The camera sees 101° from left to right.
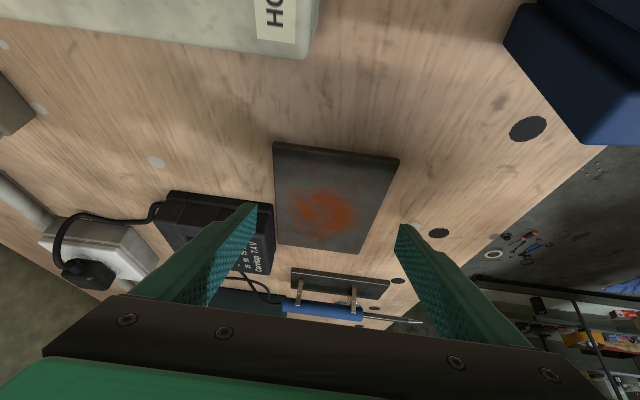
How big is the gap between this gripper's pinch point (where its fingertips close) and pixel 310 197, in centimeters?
3.0

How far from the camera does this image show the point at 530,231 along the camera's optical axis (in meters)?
1.678

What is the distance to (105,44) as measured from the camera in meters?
0.146

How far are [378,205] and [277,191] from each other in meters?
0.084

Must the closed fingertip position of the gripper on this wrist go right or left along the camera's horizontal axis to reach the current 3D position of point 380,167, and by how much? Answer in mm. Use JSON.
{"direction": "right", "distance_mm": 37}

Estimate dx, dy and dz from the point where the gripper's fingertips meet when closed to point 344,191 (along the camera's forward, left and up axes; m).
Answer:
(0.004, -0.014, 0.028)

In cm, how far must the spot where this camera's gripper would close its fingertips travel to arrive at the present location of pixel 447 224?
11.6

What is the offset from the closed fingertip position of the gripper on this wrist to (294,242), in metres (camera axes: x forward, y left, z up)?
(0.077, 0.032, -0.024)

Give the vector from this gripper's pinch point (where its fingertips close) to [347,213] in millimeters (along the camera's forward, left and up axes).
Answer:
(26, -19, 10)

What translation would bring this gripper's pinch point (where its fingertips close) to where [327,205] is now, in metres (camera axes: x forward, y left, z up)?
(0.020, -0.001, 0.017)

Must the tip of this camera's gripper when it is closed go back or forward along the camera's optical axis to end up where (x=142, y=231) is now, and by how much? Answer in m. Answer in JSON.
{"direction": "forward", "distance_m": 0.105}

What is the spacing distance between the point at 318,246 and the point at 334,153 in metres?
0.131

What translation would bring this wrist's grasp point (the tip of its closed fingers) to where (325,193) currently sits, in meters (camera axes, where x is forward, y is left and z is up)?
(0.008, 0.001, 0.027)

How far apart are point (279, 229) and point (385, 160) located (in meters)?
0.132

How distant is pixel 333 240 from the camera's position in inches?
10.72

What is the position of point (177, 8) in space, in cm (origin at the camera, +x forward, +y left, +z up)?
(9.3, 5.0, 6.7)

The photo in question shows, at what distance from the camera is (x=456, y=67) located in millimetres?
137

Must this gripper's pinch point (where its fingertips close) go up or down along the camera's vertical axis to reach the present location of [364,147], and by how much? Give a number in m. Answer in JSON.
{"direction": "up", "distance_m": 0.058}

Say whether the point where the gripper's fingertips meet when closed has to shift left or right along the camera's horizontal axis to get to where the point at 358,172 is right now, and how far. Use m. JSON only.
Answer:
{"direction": "right", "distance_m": 0.023}

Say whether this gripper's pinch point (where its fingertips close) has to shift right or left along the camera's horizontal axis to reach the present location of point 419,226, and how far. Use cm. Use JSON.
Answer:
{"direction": "right", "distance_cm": 8.7}
